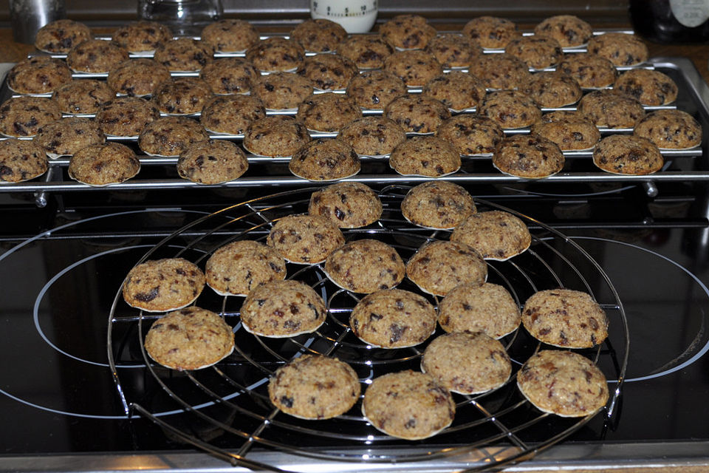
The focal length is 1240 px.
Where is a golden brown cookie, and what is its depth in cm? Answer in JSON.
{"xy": [408, 405], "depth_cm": 71.1}
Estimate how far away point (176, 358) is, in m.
0.756
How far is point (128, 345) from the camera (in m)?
0.779
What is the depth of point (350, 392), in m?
0.732
